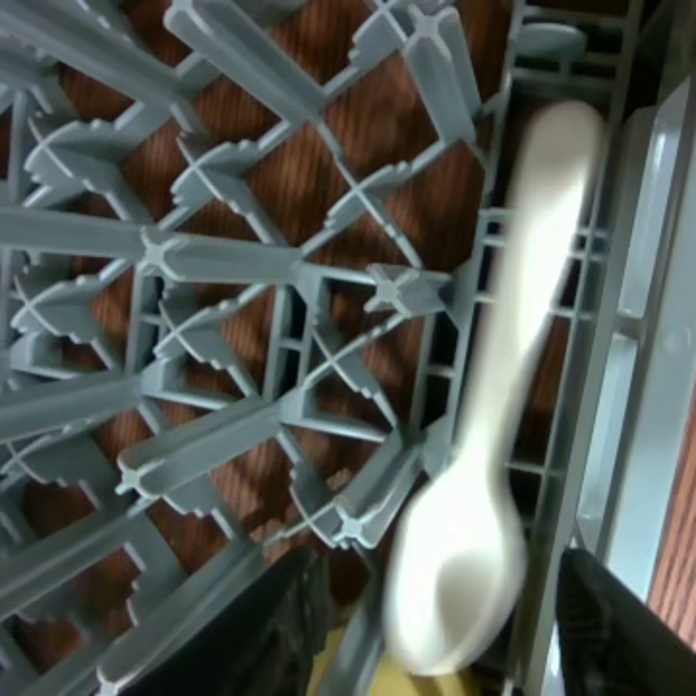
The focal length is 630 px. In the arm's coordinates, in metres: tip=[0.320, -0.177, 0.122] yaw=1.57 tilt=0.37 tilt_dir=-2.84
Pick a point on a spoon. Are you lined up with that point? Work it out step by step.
Spoon: at (492, 414)
Where the gripper would land: (475, 428)
Offset right in the picture: about 0.005 m
Offset up in the picture: about 0.004 m
Picture right, in the arm's axes = (cos(yaw), sin(yaw)) = (cos(1.57), sin(1.57)) = (0.001, 1.000)
Picture up, in the arm's axes = (-sin(yaw), cos(yaw)) = (-1.000, 0.001)
Move = offset right * picture right + offset up * picture up = 0.005 * (0.001, 1.000) + 0.004 * (-1.000, 0.001) = (-0.004, 0.005) m
New position = tip + move = (0.320, -0.177) + (-0.004, 0.005) = (0.316, -0.172) m
Length of the move = sqrt((-0.004)^2 + 0.005^2) = 0.006 m
Lined up (within 0.02 m)? 0.006 < 0.02, so yes
